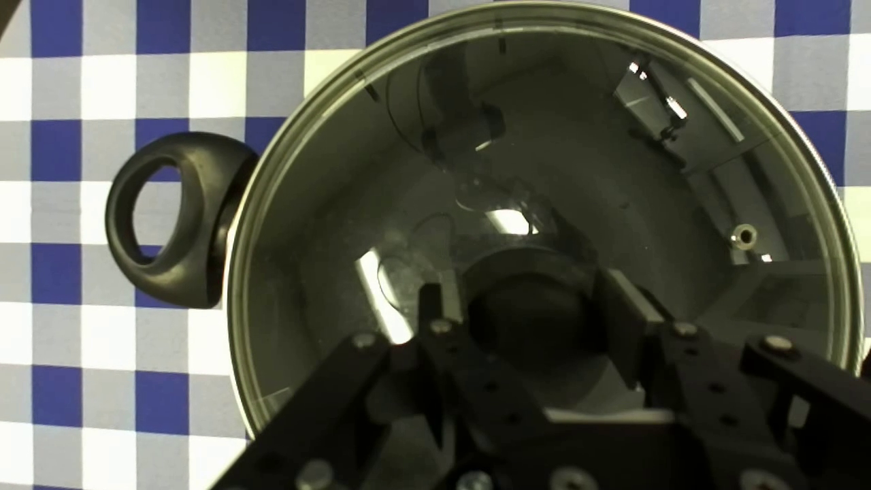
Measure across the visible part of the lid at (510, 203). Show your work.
Real span ≈ 23.5 cm
Edges: (237, 234), (823, 169)
Span in the image = sqrt((823 - 237)^2 + (234 - 169)^2) = 590 px
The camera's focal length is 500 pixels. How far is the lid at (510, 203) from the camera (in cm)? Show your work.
Depth = focal length * real span / span in the image = 500 * 23.5 / 590 = 19.9 cm
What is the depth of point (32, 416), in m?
0.371
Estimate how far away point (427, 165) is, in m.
0.220
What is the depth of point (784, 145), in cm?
19.2
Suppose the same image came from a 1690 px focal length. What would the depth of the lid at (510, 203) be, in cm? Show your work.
Depth = focal length * real span / span in the image = 1690 * 23.5 / 590 = 67.3 cm
